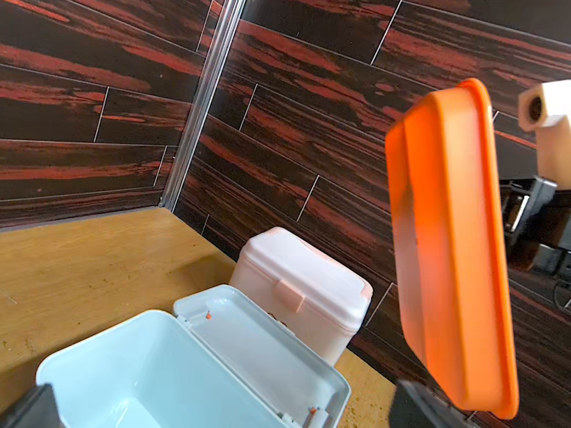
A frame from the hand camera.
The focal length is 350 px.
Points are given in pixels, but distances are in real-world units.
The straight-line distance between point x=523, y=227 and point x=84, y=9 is 0.638 meters.
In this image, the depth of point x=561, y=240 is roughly 0.290 meters.
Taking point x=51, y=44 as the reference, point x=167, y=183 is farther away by 0.422 meters.
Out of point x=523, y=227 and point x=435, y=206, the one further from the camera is point x=523, y=227.
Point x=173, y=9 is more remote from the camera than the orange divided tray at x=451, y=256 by 0.427 meters.
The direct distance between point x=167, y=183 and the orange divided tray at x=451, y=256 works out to 0.793 meters.
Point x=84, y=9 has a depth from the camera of 0.517 meters.
